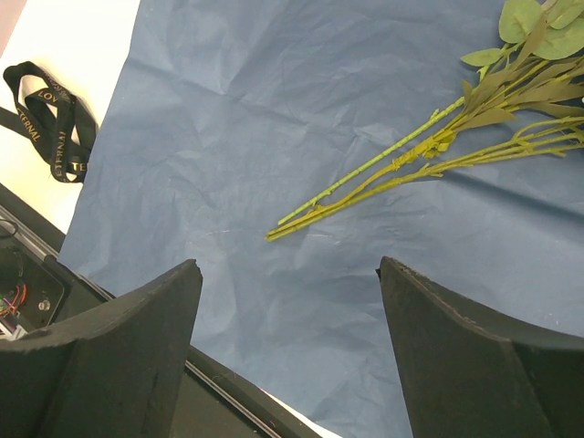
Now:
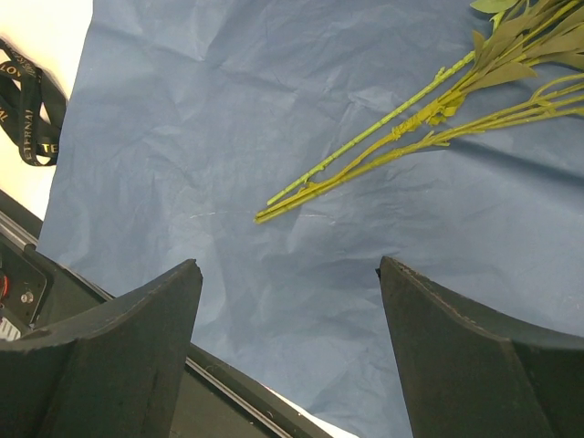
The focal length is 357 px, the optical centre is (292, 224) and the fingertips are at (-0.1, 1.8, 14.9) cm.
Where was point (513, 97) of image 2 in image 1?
[498, 137]
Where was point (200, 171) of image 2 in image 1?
[217, 192]
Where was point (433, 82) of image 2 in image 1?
[429, 121]
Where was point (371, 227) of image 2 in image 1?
[373, 247]
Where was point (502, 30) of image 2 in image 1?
[487, 81]
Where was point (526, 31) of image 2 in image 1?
[507, 83]
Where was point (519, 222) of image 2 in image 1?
[504, 245]
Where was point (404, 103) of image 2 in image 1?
[403, 138]
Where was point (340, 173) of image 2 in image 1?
[345, 198]
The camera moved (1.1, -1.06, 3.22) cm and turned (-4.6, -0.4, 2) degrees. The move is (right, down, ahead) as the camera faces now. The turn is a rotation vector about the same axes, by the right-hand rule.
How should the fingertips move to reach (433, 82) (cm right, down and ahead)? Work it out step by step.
In image 1: (429, 121)
Lens distortion: small
With the camera's turn undone = (429, 121) rotated by (4.6, 0.4, -2) degrees = (431, 84)
Disparity in x = 431 - 433 = -2 px, too small to triangulate
Depth by eye ≈ 27.9 cm
Right of the camera = (x - centre x) × depth / focal length = (433 - 292) × 27.9 / 357 = 11.0 cm
Down from the camera = (y - centre y) × depth / focal length = (82 - 224) × 27.9 / 357 = -11.1 cm
Offset = (right, down, depth) - fingertips = (11.0, -11.1, 27.9) - (-0.1, 1.8, 14.9) = (11.1, -12.9, 13.0) cm
If I closed now, would that point be between the fingertips? no
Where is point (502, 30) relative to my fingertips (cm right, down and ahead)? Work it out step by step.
In image 1: (487, 81)
Lens distortion: small
With the camera's turn undone = (487, 81) rotated by (4.6, 0.4, -2) degrees = (492, 39)
Disparity in x = 492 - 502 = -10 px
Pixels from centre = 492 - 292 = 200 px
Depth = (focal length × move right - pixels from centre × move ahead) / disparity = (357 × 1.1 - 200 × 3.22) / (-10) = (392.7 - 644) / (-10) = -251.3 / (-10) = 25.1 cm
Right of the camera ≈ 14.9 cm
Down from the camera ≈ -13.8 cm
Offset = (right, down, depth) - fingertips = (14.9, -13.8, 25.1) - (-0.1, 1.8, 14.9) = (15.0, -15.6, 10.2) cm
If I closed now, would that point be between the fingertips? no
